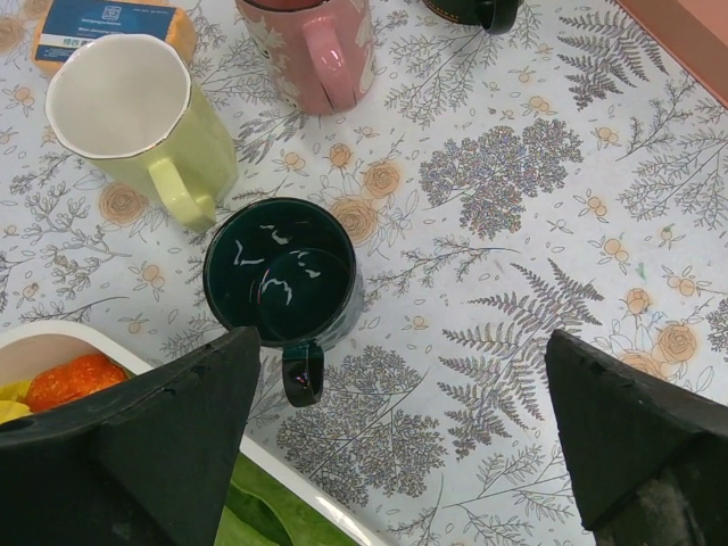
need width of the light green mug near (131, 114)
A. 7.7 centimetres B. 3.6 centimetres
A. 7.7 centimetres
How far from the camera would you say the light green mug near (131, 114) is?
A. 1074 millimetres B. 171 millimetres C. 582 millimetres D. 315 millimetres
D. 315 millimetres
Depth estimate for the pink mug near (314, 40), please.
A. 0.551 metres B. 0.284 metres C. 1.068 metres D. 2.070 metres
B. 0.284 metres
